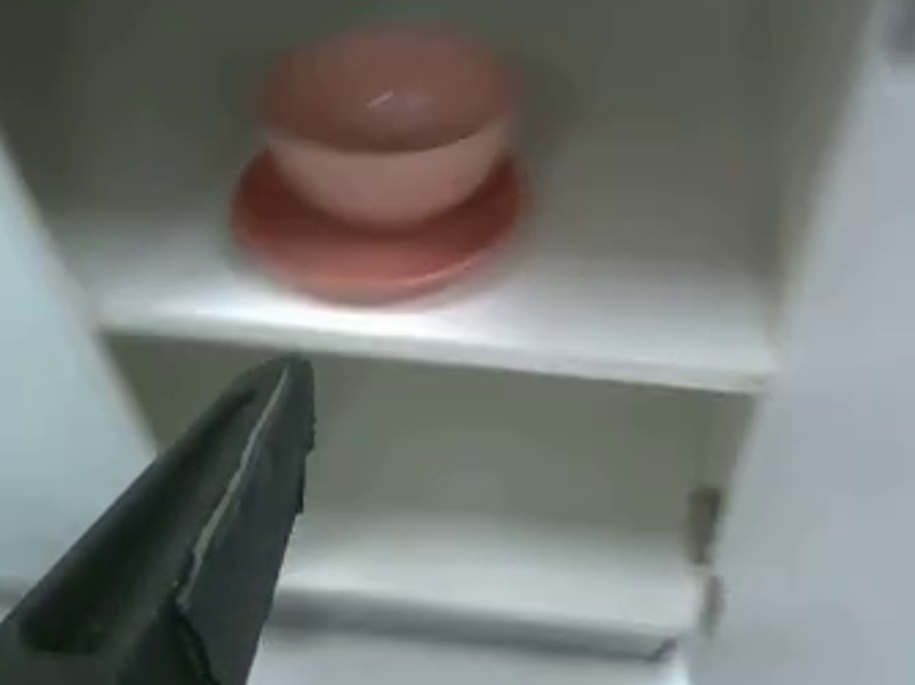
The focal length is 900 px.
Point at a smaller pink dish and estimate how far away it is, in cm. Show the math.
Pixel: (345, 263)
Edge pixels: (232, 227), (508, 233)
Apparent size = √((508 - 232)² + (233 - 227)²) = 276 px
Real size ≈ 15.5 cm
Depth = focal length · real size / apparent size = 900 · 15.5 / 276 = 50.5 cm
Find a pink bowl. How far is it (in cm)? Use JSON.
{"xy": [386, 99], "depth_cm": 55.2}
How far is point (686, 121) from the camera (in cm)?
63.0
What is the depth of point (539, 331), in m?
0.486
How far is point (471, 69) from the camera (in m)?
0.537
